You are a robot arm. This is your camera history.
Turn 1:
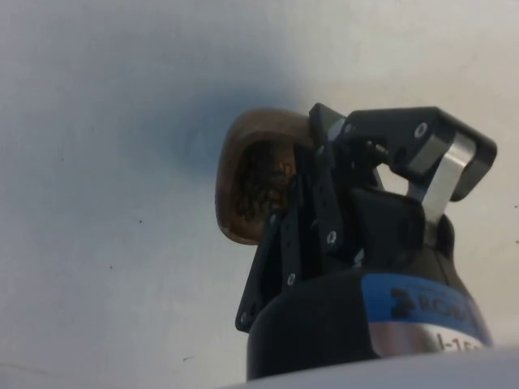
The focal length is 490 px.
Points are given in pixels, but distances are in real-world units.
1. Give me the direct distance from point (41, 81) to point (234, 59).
approx. 11.9 cm
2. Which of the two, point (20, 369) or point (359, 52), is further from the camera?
point (20, 369)
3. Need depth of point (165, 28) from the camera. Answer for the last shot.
approx. 27.6 cm
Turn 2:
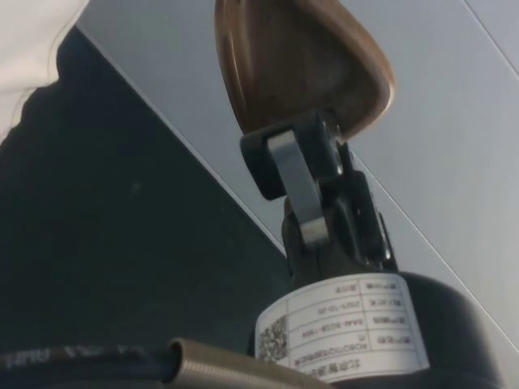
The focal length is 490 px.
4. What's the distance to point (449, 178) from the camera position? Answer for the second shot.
approx. 99.4 cm
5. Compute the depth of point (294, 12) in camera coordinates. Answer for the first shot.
approx. 26.8 cm
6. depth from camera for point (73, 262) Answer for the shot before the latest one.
approx. 42.9 cm
